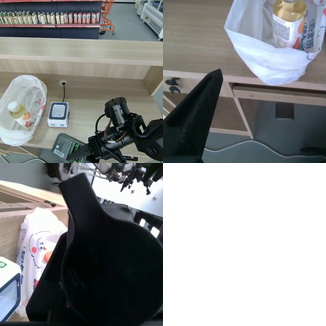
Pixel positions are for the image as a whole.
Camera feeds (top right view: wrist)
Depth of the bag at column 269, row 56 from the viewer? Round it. It's about 36 cm away.
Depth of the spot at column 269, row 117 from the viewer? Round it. It's about 108 cm away.
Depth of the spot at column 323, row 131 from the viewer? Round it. It's about 99 cm away.
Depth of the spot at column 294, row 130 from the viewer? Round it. It's about 102 cm away.
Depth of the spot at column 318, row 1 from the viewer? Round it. It's about 42 cm away.
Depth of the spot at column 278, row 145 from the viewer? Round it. It's about 99 cm away.
